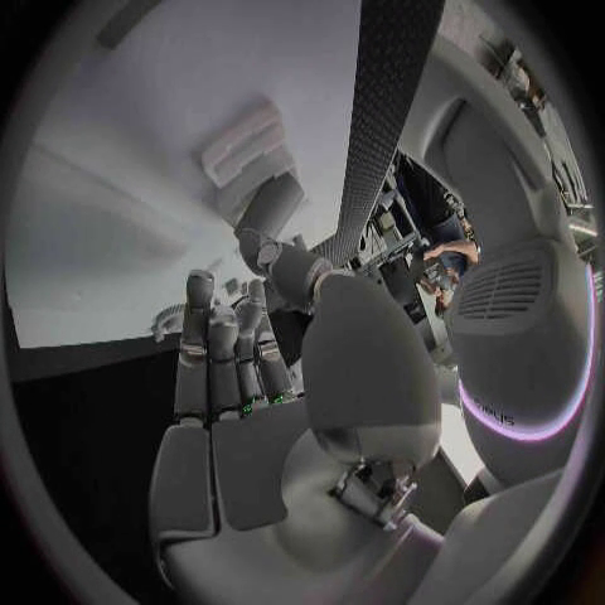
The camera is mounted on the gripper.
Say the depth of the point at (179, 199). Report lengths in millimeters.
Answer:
~100 millimeters
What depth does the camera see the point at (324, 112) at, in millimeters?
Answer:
~98 millimeters
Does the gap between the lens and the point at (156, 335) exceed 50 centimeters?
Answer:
No
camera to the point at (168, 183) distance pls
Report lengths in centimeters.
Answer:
~8.4 centimeters
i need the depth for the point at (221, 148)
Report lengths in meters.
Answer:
~0.083 meters
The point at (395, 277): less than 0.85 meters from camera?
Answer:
No
